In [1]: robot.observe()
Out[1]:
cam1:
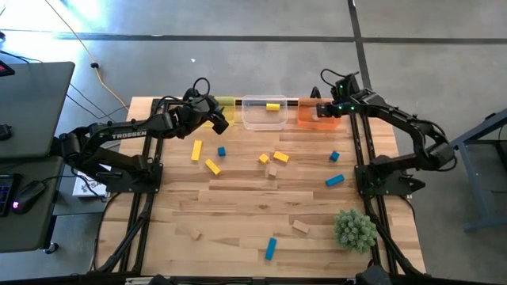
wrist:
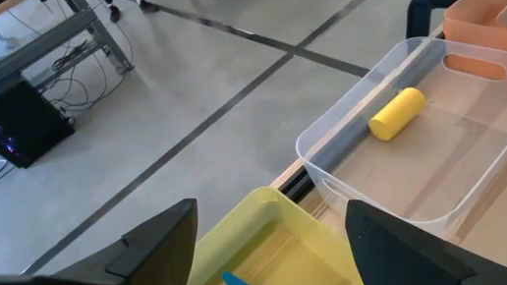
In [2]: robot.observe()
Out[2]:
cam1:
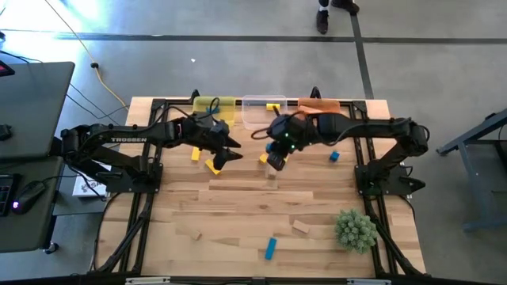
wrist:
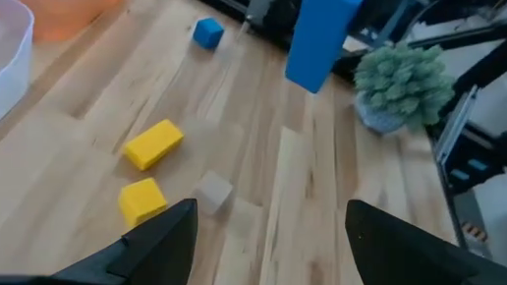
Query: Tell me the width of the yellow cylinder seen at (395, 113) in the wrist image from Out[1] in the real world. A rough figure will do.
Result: 3 centimeters.
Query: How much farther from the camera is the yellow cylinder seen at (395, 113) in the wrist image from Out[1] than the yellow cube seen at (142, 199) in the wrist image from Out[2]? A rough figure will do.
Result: 7 centimeters.
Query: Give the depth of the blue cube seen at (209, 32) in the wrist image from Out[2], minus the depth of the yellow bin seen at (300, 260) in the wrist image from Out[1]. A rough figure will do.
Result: 16 centimeters.
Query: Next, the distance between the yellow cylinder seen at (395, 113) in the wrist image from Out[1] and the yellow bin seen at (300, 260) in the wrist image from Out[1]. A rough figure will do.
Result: 19 centimeters.
